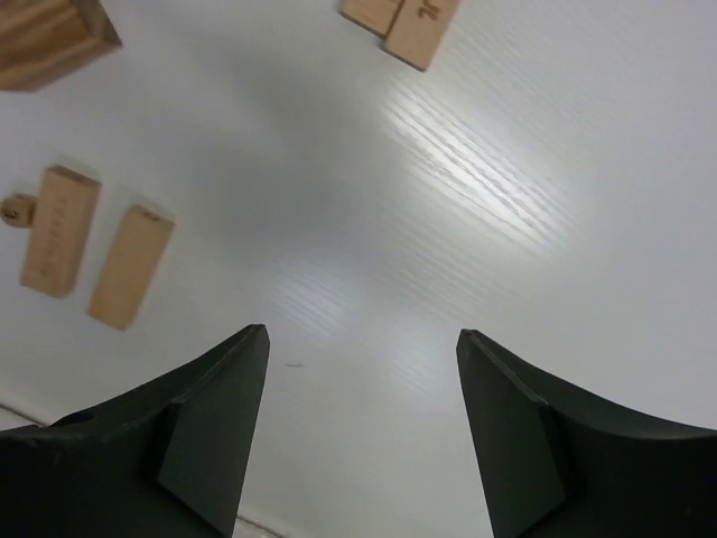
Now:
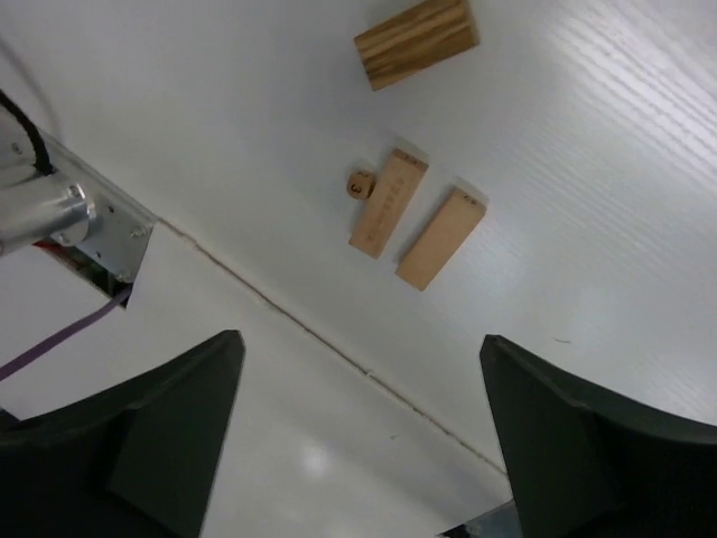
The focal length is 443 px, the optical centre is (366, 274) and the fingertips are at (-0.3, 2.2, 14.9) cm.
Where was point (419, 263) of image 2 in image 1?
[111, 298]
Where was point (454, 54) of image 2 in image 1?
[74, 48]
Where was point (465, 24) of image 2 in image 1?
[71, 12]
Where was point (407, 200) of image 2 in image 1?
[86, 224]
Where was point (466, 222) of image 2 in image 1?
[152, 242]
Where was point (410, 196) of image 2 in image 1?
[89, 220]
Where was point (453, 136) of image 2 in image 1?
[120, 148]
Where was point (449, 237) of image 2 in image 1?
[137, 262]
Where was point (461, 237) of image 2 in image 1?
[151, 261]
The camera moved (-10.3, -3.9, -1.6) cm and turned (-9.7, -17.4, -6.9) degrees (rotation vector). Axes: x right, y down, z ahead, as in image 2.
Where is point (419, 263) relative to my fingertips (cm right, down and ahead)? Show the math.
In image 1: (111, 298)
Lens distortion: small
Without the rotation = (111, 298) rotated by (9.7, 17.4, 6.9) degrees = (269, 204)
Shift in x = 269 - 419 = -150 px
Pixels from centre = 269 - 366 = -97 px
Depth = (focal length * move right - pixels from centre * move ahead) / shift = (443 * (-10.3) - (-97) * (-1.6)) / (-150) = (-4562.9 - 155.2) / (-150) = -4718.1 / (-150) = 31.5 cm
Right of the camera = (x - centre x) * depth / focal length = (419 - 366) * 31.5 / 443 = 3.8 cm
Down from the camera = (y - centre y) * depth / focal length = (263 - 274) * 31.5 / 443 = -0.8 cm
Offset = (right, down, depth) - fingertips = (3.8, -0.8, 31.5) - (-0.3, 2.2, 14.9) = (4.1, -3.0, 16.6) cm
If I closed now, would that point be between the fingertips? no
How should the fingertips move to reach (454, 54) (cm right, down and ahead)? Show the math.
In image 1: (74, 48)
Lens distortion: small
Without the rotation = (74, 48) rotated by (9.7, 17.4, 6.9) degrees = (250, -43)
Shift in x = 250 - 454 = -204 px
Pixels from centre = 250 - 366 = -116 px
Depth = (focal length * move right - pixels from centre * move ahead) / shift = (443 * (-10.3) - (-116) * (-1.6)) / (-204) = (-4562.9 - 185.6) / (-204) = -4748.5 / (-204) = 23.3 cm
Right of the camera = (x - centre x) * depth / focal length = (454 - 366) * 23.3 / 443 = 4.6 cm
Down from the camera = (y - centre y) * depth / focal length = (54 - 274) * 23.3 / 443 = -11.6 cm
Offset = (right, down, depth) - fingertips = (4.6, -11.6, 23.3) - (-0.3, 2.2, 14.9) = (4.9, -13.8, 8.4) cm
If I closed now, would that point be between the fingertips? no
